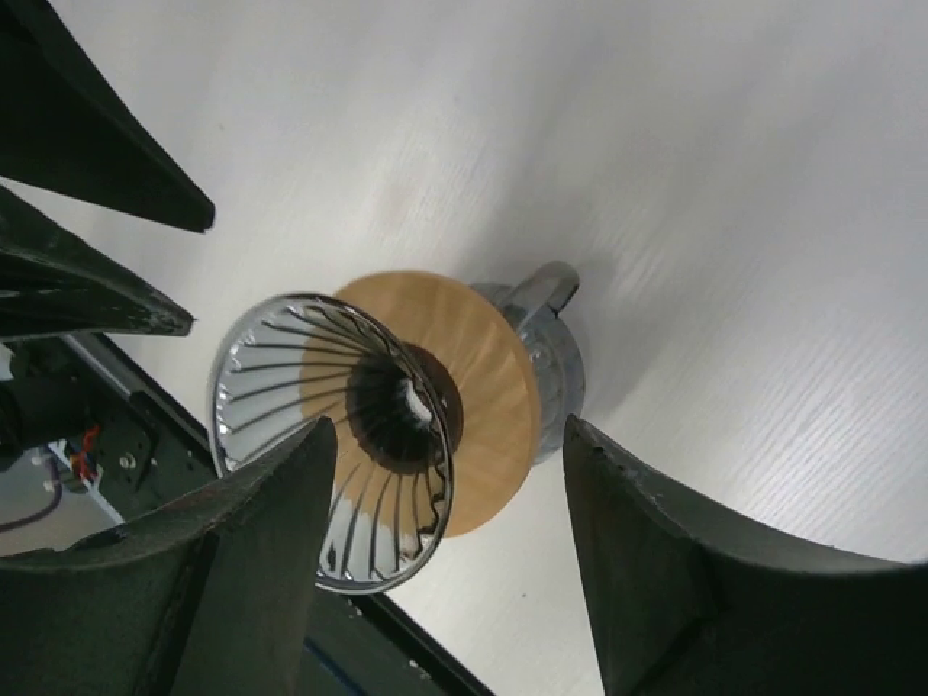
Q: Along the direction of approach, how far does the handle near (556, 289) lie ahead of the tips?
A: 136 millimetres from the fingertips.
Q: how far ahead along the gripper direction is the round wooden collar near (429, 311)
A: 86 millimetres forward.
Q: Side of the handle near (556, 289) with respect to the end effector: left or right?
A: Right, that's it.
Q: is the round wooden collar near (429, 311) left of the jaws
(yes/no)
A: Yes
